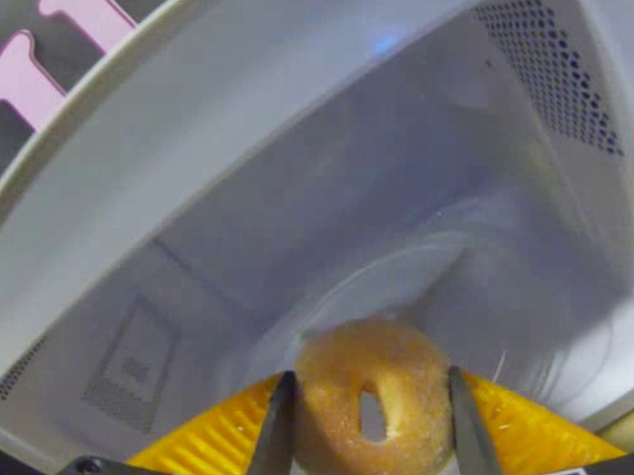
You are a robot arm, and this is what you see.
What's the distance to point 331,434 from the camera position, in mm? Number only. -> 122
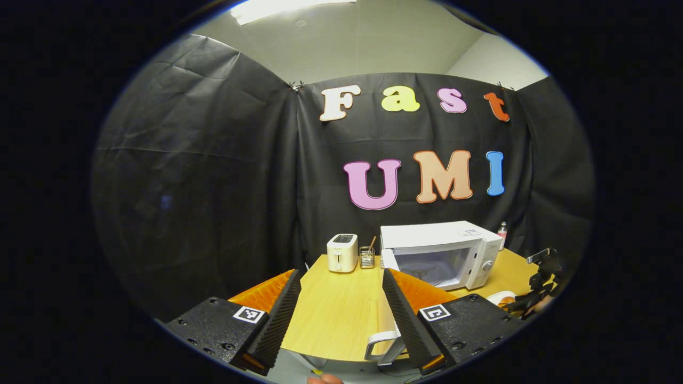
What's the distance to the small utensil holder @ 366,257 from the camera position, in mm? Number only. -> 755
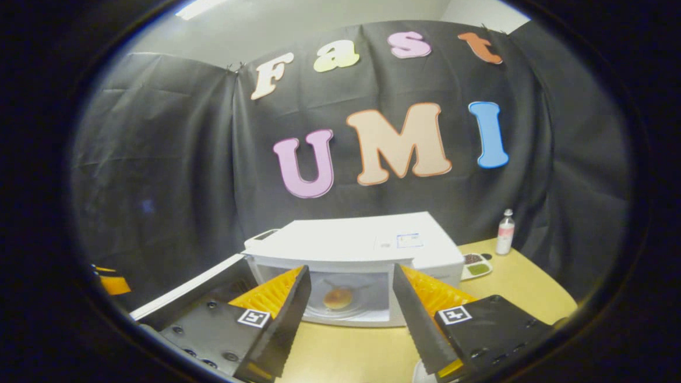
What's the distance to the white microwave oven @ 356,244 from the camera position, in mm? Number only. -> 357
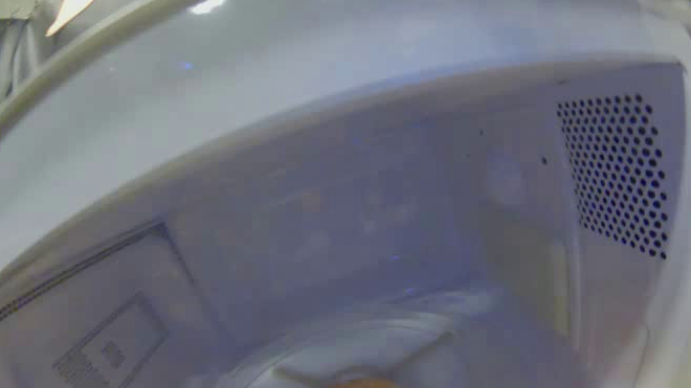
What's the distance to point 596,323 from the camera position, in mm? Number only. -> 114
